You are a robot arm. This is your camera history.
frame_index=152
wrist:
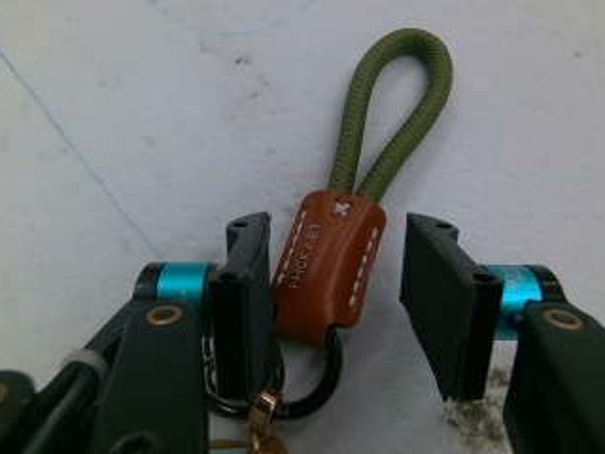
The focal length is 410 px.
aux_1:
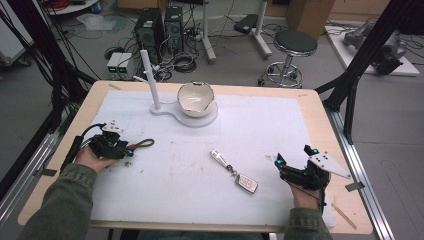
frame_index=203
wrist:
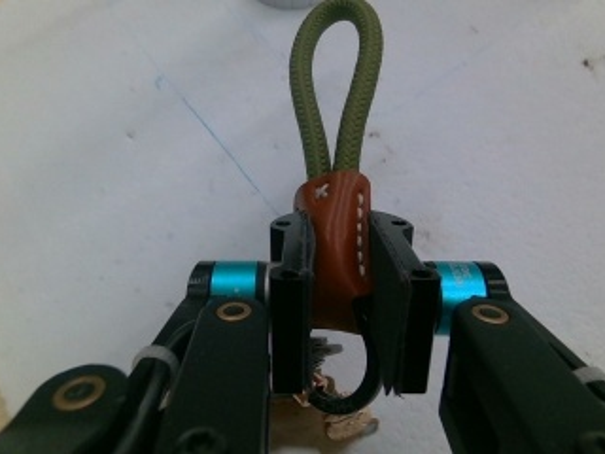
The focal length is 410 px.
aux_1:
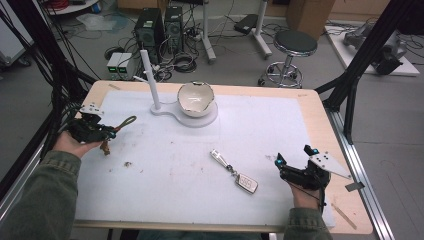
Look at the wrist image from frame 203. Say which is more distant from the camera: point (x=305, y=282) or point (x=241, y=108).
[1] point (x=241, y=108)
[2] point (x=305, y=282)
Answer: 1
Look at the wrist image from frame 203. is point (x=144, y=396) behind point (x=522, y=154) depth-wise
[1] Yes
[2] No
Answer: 2
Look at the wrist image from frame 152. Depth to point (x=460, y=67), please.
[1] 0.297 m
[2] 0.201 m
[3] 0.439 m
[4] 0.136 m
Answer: 4
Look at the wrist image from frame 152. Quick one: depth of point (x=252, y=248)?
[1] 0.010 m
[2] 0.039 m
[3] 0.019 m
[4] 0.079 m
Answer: 4
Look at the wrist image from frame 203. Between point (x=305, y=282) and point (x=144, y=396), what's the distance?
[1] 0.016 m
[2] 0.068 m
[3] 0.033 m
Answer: 3
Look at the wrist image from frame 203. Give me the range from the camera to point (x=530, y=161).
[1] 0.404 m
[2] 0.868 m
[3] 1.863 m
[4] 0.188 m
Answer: 4
